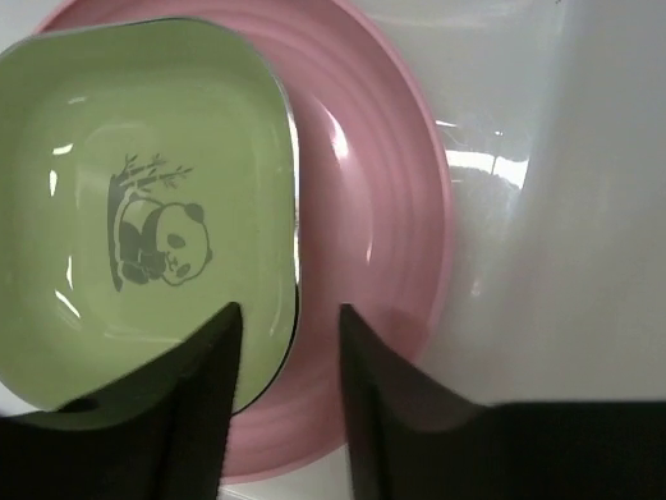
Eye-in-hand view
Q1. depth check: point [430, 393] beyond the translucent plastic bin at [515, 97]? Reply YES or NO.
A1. NO

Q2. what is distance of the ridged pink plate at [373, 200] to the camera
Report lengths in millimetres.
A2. The ridged pink plate at [373, 200] sits about 182 millimetres away.

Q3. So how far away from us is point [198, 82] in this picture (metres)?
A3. Close to 0.182 metres.

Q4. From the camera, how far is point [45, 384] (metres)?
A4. It's 0.189 metres away.

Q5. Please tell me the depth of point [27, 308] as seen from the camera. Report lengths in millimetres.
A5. Roughly 199 millimetres from the viewpoint.

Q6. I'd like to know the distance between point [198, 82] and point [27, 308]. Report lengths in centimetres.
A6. ~11.6 centimetres

